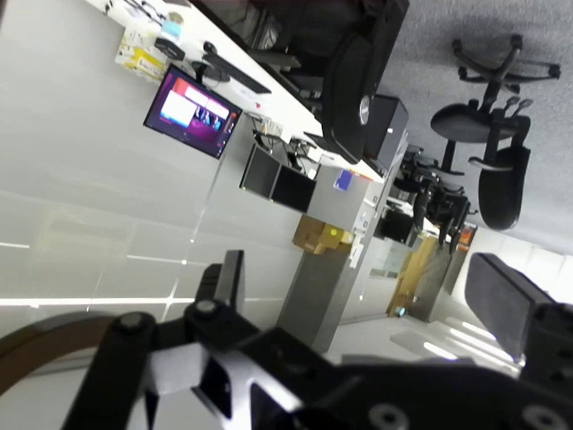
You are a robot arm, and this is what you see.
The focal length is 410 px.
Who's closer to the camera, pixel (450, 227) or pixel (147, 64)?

pixel (147, 64)

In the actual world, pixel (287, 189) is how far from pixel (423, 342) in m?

4.18

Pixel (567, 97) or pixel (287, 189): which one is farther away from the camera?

pixel (287, 189)

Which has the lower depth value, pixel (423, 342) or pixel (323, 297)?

pixel (323, 297)

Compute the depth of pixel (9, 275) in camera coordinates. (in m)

2.18

